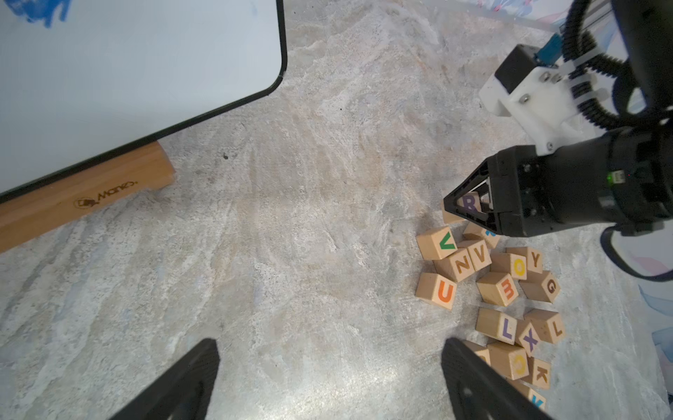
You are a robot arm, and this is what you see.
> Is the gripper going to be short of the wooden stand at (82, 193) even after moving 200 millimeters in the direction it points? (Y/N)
N
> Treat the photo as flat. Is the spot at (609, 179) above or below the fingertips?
above
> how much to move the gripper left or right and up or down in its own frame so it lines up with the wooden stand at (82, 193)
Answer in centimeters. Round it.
left: 16 centimeters, then up: 3 centimeters
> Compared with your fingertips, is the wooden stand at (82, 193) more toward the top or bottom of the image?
top
